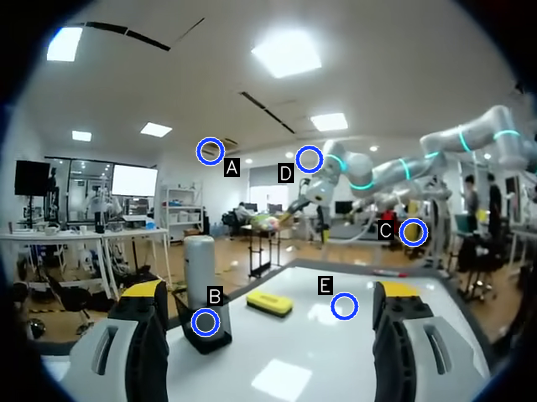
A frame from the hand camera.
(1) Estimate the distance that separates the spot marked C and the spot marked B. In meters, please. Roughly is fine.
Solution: Just about 3.7 metres.
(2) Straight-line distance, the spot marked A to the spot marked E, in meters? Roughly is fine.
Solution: 5.0 metres
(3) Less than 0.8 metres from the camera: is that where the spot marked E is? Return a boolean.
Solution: true
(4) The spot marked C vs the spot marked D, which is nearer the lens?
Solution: The spot marked C sits closer.
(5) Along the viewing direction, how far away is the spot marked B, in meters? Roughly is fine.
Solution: I'd say 0.2 metres.
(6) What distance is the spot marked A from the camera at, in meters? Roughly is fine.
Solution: Roughly 4.6 metres from the viewpoint.
